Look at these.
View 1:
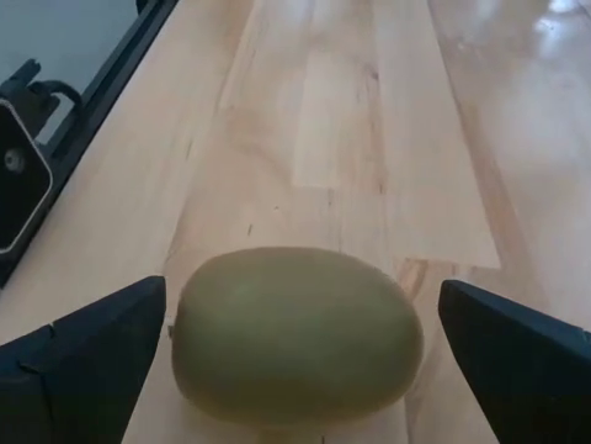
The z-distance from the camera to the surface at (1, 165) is 5.3 inches.
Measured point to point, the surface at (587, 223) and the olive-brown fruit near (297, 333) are 6.7 inches apart.
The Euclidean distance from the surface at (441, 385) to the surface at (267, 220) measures 3.6 inches.
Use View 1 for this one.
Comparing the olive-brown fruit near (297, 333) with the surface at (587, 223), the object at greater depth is the surface at (587, 223).
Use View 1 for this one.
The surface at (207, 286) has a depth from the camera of 4.0 inches.
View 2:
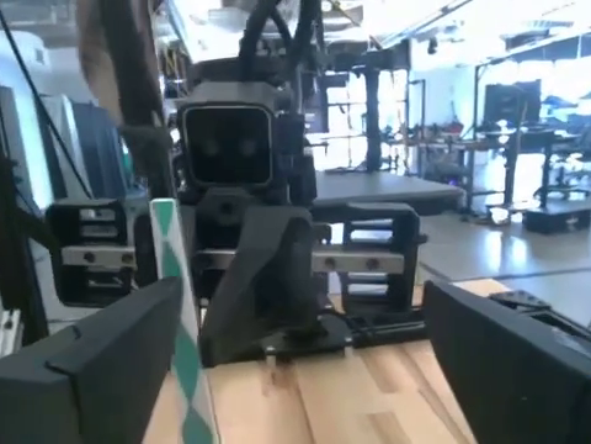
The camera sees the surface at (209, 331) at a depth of 4.9 inches.
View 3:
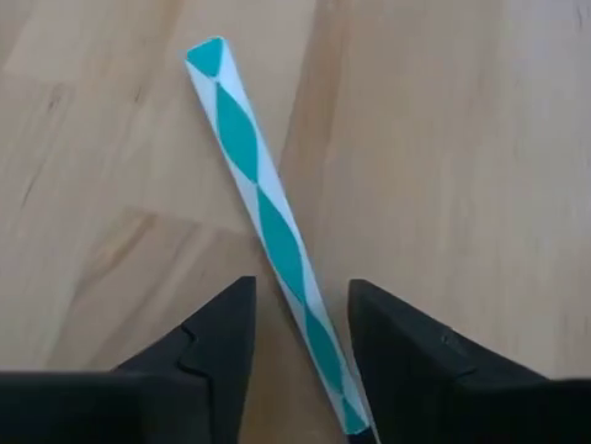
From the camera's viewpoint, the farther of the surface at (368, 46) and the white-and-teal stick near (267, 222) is the surface at (368, 46).
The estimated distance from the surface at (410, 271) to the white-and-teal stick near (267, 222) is 1.8 inches.
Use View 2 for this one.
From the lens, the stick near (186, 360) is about 4.6 inches away.
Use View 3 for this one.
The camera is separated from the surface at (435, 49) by 5.9 inches.
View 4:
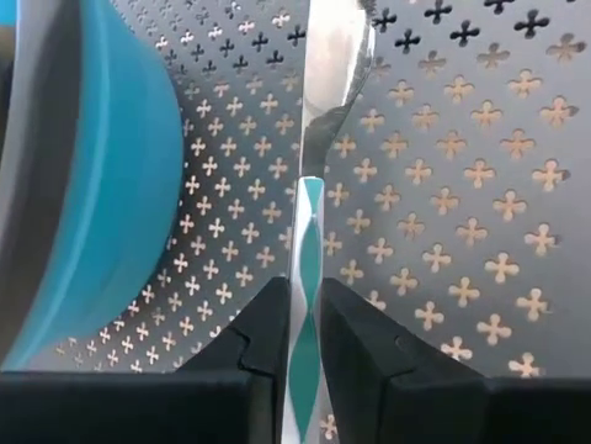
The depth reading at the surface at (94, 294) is 4.7 inches.
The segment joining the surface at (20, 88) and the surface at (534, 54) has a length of 4.6 inches.
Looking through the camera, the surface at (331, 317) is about 3.5 inches away.
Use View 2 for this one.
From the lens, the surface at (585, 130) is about 175.6 inches away.
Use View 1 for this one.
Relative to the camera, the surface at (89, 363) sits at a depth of 2.7 inches.
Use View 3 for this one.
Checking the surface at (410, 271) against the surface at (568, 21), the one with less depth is the surface at (410, 271).
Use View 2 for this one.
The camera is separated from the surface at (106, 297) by 8.3 inches.
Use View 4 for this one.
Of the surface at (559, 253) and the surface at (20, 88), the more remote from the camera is the surface at (559, 253).
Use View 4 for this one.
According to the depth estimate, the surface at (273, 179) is 5.4 inches from the camera.
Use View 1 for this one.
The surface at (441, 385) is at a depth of 5.5 inches.
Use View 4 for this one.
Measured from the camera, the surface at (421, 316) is 4.3 inches away.
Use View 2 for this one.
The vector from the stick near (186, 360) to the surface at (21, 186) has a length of 18.0 inches.
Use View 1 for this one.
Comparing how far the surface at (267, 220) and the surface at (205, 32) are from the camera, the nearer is the surface at (267, 220).
